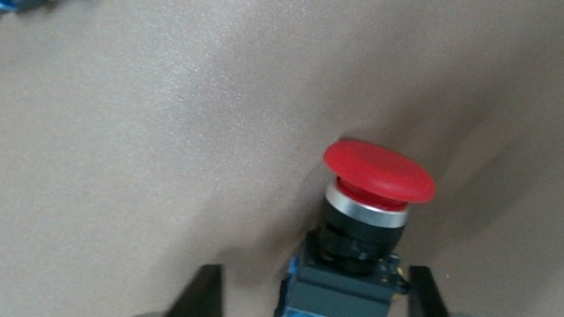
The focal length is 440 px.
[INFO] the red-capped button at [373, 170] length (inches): 1.4
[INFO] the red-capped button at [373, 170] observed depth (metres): 0.136
